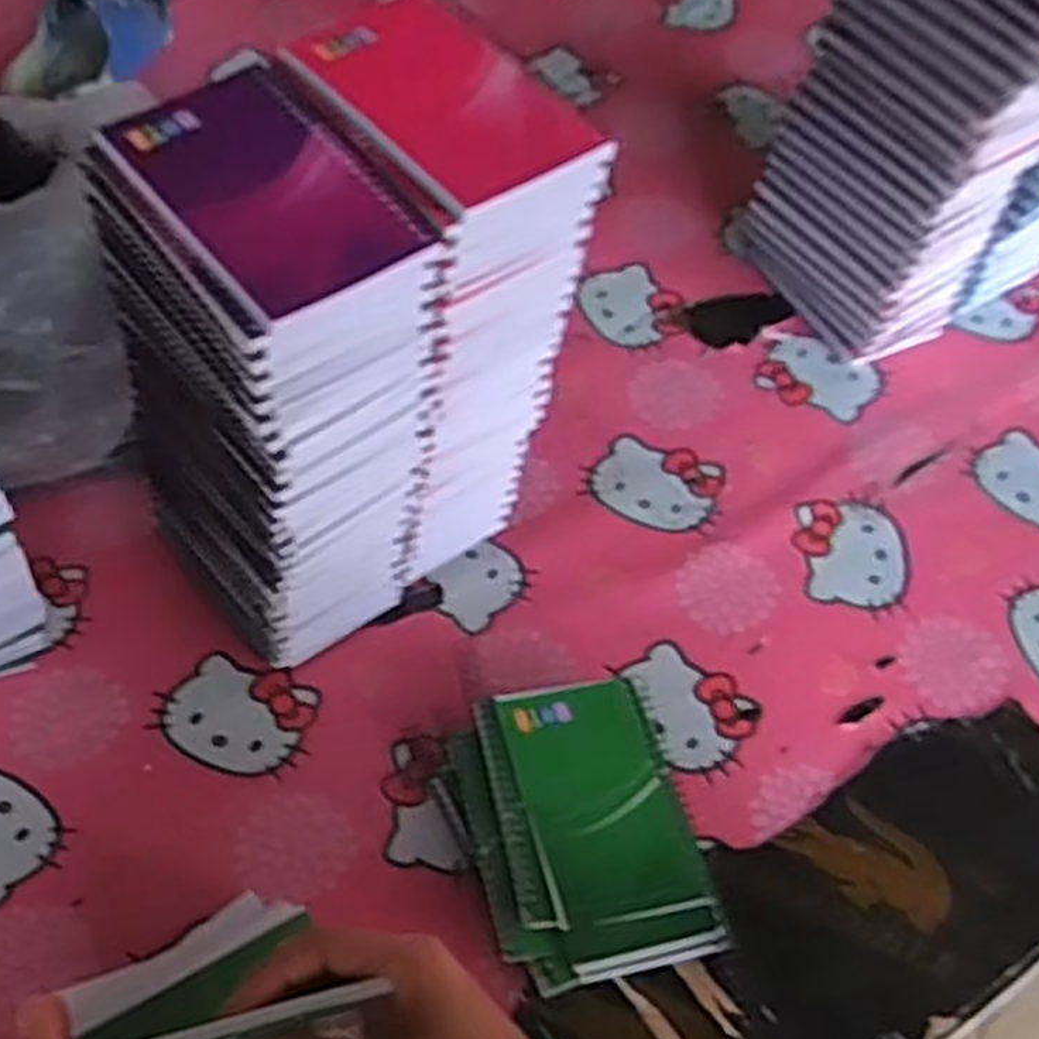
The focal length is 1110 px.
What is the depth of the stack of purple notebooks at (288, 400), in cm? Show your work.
Endpoints: (239, 64), (346, 638)
Real size ≈ 30.2 cm
Size in pixels = √((346 - 239)² + (638 - 64)²) = 584 px
Distance from the camera = focal length × real size / size in pixels = 1110 × 30.2 / 584 = 57.4 cm
